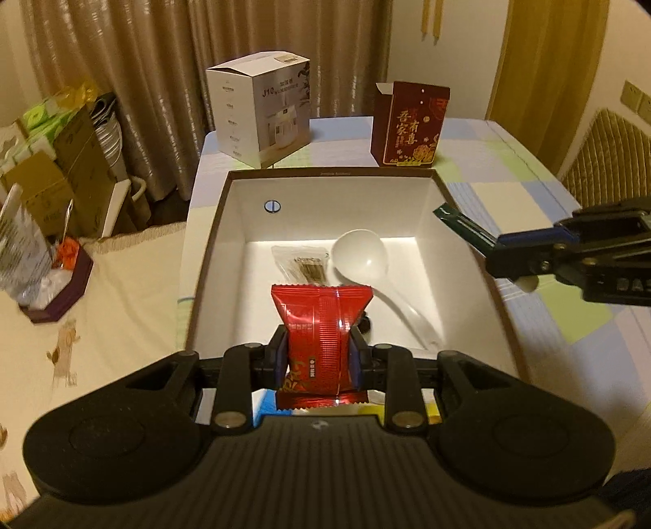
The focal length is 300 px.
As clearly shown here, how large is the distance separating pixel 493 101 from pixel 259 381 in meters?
0.934

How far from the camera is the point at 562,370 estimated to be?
0.279m

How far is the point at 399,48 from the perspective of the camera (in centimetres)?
111.7

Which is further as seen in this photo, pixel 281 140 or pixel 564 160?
pixel 564 160

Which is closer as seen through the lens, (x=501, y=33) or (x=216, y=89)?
(x=216, y=89)

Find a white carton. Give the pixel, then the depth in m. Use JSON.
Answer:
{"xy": [262, 118], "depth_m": 0.460}

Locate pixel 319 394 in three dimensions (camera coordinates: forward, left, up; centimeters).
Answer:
(13.9, 0.0, -6.6)

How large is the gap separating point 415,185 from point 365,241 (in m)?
0.095

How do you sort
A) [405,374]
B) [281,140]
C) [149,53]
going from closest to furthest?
[405,374]
[281,140]
[149,53]

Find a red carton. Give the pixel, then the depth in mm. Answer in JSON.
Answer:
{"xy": [409, 123], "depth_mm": 468}

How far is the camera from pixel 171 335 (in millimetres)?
618

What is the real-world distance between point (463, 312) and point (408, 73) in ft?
4.063

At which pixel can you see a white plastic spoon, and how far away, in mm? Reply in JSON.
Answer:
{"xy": [360, 258], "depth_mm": 378}

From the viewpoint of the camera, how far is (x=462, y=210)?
0.472 meters

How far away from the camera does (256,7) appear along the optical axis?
1.001 metres

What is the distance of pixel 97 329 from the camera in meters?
0.614

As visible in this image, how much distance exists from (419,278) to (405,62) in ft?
3.930

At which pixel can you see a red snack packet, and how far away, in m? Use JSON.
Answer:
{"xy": [321, 325], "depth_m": 0.142}

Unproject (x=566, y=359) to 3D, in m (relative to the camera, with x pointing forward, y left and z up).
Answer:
(0.289, -0.328, -0.133)

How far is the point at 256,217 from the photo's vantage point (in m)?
0.384

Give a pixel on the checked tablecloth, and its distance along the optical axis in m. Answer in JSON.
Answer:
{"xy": [529, 191], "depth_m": 0.523}

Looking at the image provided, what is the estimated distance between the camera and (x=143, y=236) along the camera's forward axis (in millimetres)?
814

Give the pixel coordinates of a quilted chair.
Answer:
[606,162]
